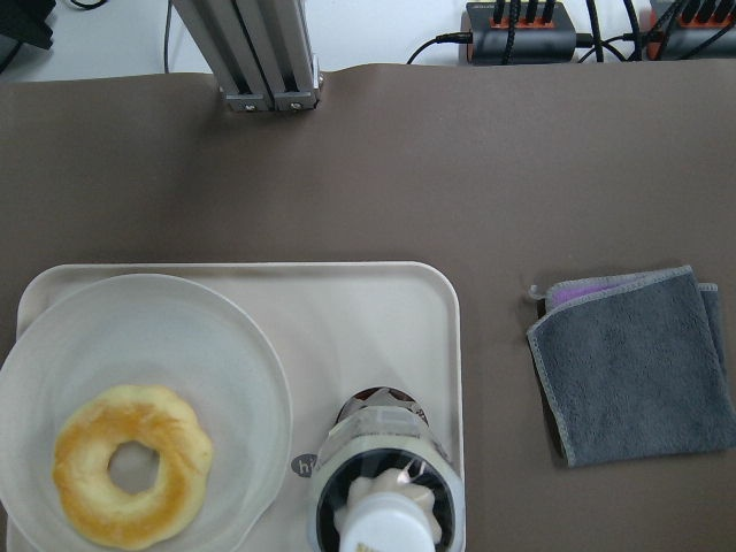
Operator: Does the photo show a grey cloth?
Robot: yes
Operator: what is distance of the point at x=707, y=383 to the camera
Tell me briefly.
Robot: 367 mm or so.
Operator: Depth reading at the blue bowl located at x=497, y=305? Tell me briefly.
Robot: There isn't a blue bowl in this view.
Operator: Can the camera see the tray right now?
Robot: yes
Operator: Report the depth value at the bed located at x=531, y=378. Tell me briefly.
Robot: I don't see any bed in this image.
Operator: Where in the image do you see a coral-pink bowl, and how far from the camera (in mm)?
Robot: I can't find the coral-pink bowl in this picture.
